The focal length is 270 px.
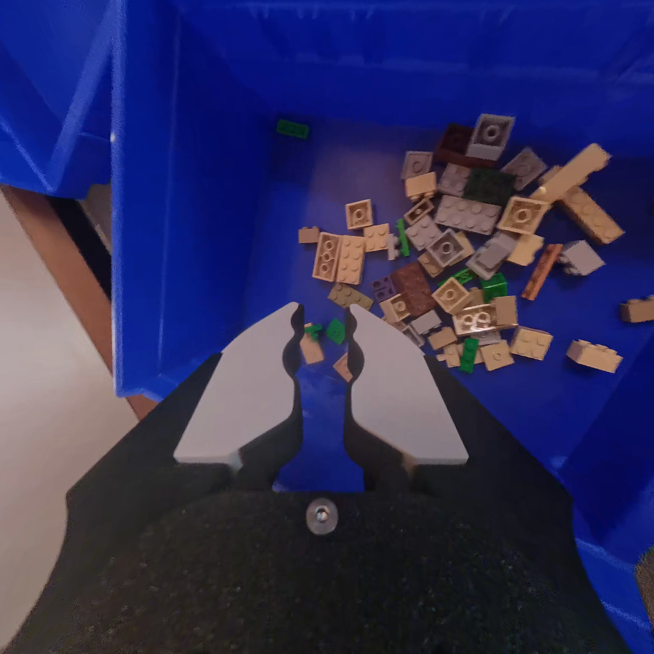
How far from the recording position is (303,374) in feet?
0.763

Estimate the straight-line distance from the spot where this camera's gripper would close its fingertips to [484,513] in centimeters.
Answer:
10.6

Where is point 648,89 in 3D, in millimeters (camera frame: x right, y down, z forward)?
(119, -88, 102)

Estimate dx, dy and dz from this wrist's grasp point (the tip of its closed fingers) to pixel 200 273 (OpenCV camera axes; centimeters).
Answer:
(-8.7, -2.8, 4.7)

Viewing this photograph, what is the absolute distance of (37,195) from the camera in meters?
0.256

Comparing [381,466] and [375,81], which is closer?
[381,466]

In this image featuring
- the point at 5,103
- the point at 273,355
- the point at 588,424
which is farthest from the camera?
the point at 5,103

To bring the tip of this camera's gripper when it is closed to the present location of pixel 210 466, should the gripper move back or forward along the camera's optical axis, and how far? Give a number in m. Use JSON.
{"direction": "back", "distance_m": 0.083}

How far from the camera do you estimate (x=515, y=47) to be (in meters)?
0.101

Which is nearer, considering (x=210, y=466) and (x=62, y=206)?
(x=210, y=466)

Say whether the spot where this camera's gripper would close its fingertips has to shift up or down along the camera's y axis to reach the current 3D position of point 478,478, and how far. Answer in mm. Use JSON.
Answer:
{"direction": "down", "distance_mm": 42}

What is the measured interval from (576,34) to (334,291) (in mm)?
156

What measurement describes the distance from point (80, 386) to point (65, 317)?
0.216 feet

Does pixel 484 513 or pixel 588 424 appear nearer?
pixel 484 513

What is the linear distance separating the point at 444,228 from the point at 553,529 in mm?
163

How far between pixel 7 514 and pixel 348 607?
63.2cm

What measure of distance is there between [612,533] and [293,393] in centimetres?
18.4

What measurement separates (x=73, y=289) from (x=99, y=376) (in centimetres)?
8.1

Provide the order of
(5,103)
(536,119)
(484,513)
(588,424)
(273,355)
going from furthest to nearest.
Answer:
(5,103), (588,424), (536,119), (273,355), (484,513)

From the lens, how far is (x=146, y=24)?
12.1 centimetres

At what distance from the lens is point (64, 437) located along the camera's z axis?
29.0cm

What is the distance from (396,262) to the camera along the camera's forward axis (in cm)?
19.0

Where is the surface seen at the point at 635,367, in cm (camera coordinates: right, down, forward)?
(17.3, 2.2, 15.4)

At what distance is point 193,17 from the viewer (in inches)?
5.12

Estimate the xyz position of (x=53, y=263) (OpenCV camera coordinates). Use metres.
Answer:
(-0.238, -0.055, 0.239)

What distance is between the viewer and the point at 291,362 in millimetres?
100

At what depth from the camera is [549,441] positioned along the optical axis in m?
0.180
